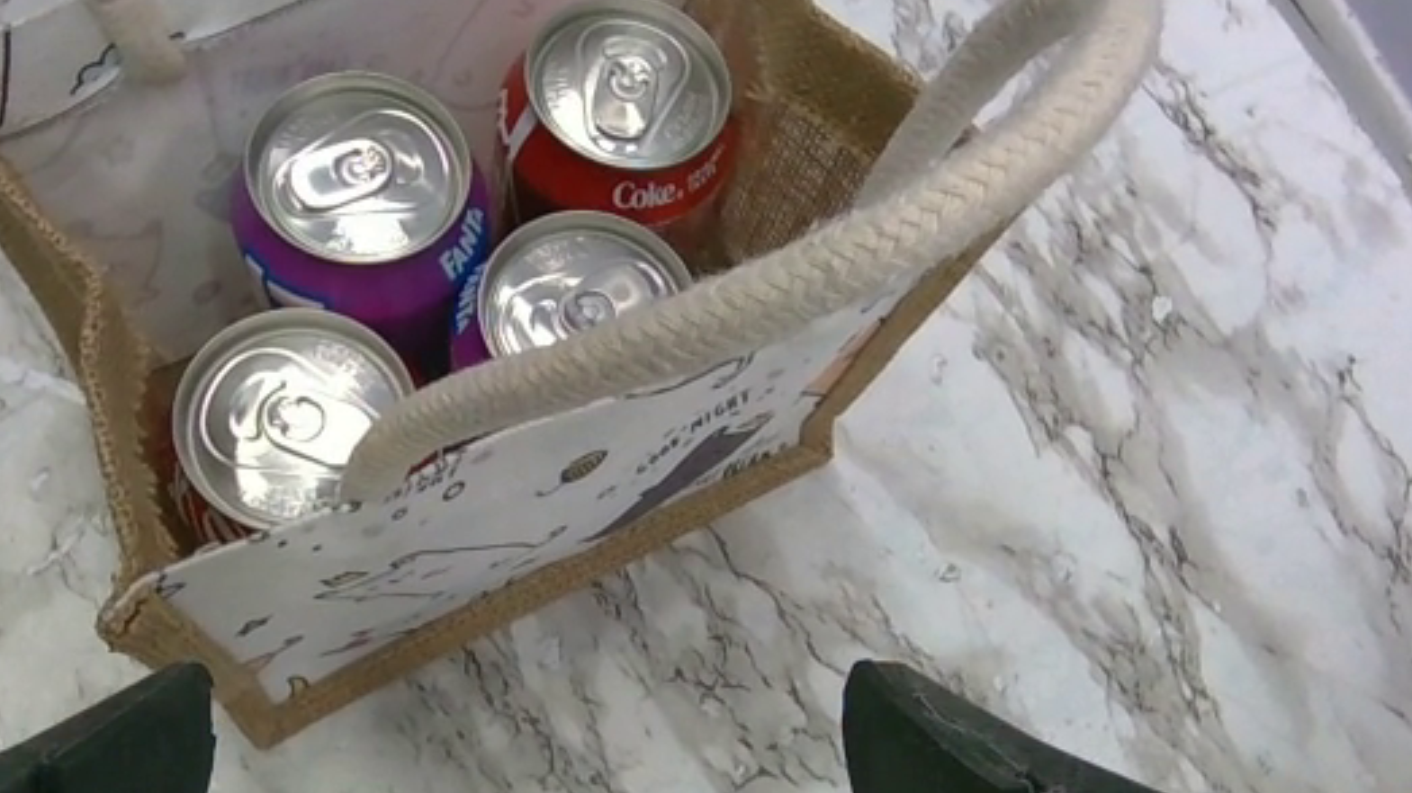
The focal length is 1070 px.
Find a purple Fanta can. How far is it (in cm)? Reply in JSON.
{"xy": [360, 209], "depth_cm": 25.3}
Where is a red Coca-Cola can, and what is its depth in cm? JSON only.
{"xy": [616, 101], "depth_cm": 27.1}
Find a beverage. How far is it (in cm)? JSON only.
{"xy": [568, 273], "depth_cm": 25.8}
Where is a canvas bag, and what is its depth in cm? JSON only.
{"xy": [622, 435], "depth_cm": 22.3}
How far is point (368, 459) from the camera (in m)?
0.18
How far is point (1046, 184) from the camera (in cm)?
12.8
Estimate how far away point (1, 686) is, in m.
0.32
